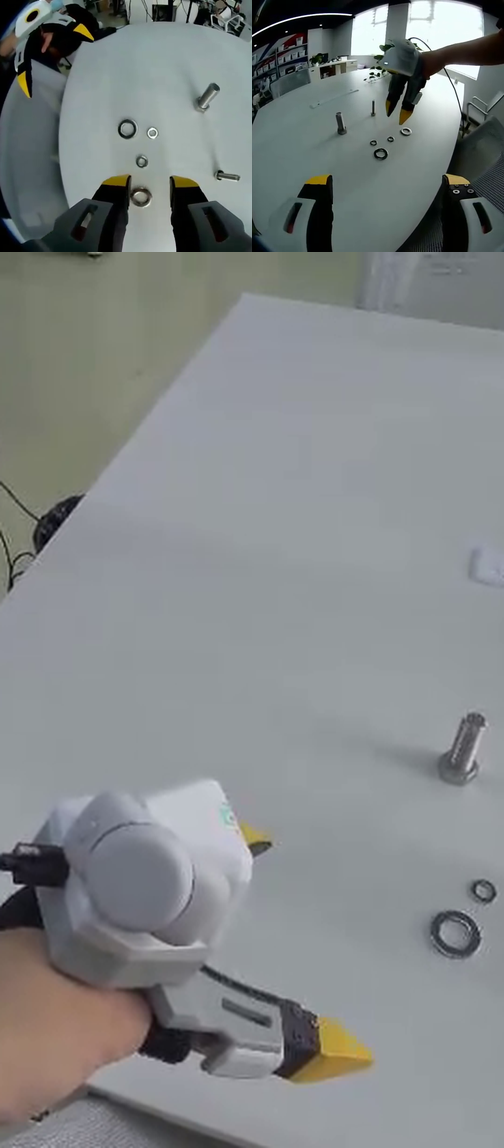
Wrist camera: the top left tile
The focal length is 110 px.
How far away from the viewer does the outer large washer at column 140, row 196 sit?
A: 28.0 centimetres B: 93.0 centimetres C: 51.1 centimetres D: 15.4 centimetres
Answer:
D
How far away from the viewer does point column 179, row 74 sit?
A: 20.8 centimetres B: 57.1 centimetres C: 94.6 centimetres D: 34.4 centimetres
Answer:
A
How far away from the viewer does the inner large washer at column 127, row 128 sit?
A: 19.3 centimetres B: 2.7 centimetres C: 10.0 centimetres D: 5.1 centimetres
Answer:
A
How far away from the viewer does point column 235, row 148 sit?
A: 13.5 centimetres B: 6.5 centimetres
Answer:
A
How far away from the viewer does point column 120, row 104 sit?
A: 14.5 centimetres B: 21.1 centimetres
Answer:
B
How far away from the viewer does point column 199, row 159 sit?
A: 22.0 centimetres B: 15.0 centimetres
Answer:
B
